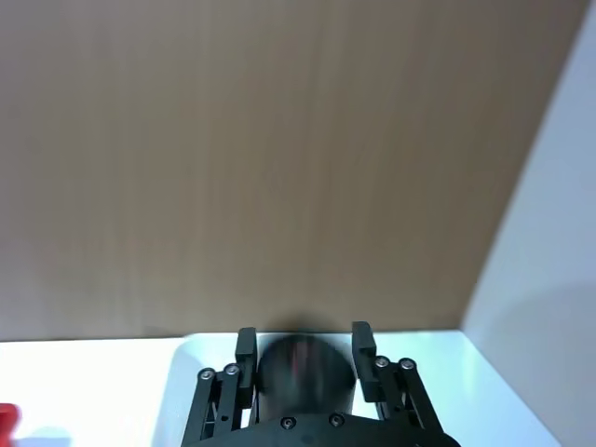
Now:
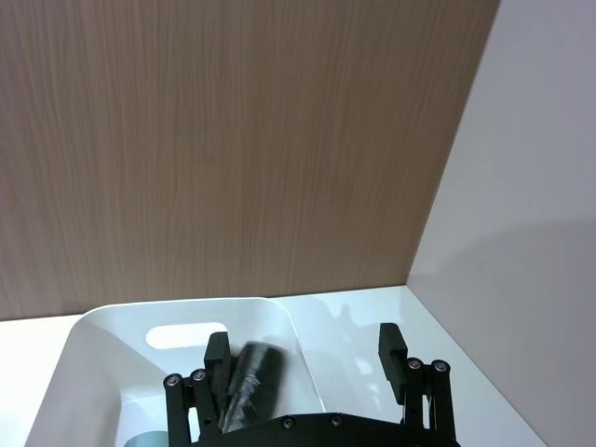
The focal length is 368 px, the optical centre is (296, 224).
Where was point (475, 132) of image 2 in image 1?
[539, 187]
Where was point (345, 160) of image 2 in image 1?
[410, 208]
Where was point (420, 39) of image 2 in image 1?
[488, 101]
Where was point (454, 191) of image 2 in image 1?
[516, 241]
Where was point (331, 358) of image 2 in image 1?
hidden
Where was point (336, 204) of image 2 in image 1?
[399, 248]
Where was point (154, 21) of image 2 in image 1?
[255, 86]
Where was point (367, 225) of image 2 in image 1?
[426, 270]
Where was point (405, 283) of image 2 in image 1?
[459, 328]
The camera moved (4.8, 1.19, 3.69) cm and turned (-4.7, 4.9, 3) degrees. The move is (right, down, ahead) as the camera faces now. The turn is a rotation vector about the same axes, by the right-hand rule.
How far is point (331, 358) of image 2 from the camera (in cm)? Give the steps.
Same point in image 1: hidden, so can't triangulate
Depth: about 47.2 cm
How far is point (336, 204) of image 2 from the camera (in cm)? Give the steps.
Same point in image 1: (399, 248)
Lens distortion: small
With the camera's turn undone = (399, 248) rotated by (4.7, -4.9, -3) degrees = (366, 213)
Shift in x = 366 - 336 = 30 px
Pixels from centre = 366 - 296 = 70 px
Depth = (focal length * move right - pixels from centre * move ahead) / shift = (368 * 4.8 - 70 * 3.69) / 30 = (1766.4 - 258.3) / 30 = 1508.1 / 30 = 50.3 cm
